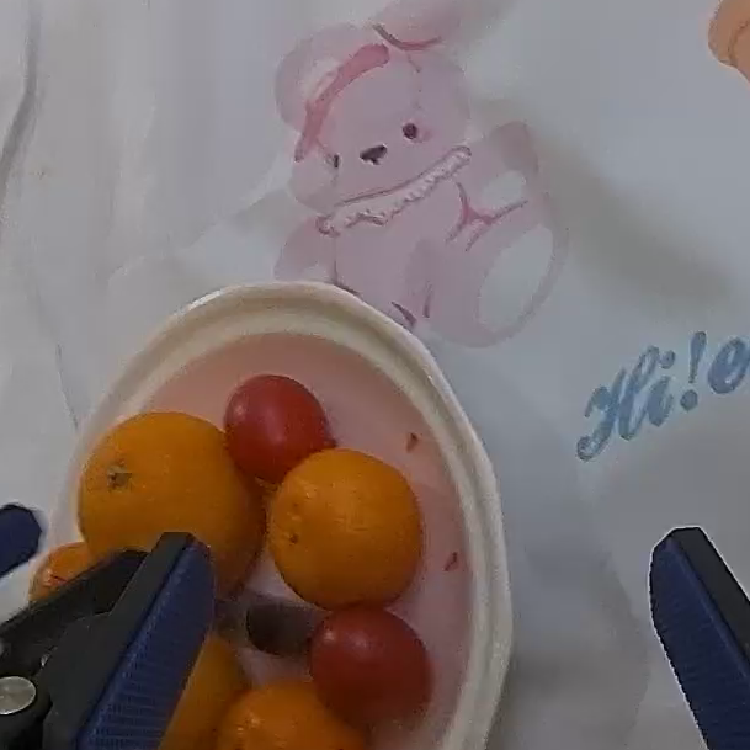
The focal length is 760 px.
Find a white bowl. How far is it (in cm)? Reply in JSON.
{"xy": [383, 391], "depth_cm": 21.6}
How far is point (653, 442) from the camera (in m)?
0.168
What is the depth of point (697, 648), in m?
0.096
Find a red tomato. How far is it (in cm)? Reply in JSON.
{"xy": [274, 424], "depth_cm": 22.0}
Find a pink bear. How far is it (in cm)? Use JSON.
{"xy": [416, 224], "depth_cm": 23.2}
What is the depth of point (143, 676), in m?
0.086
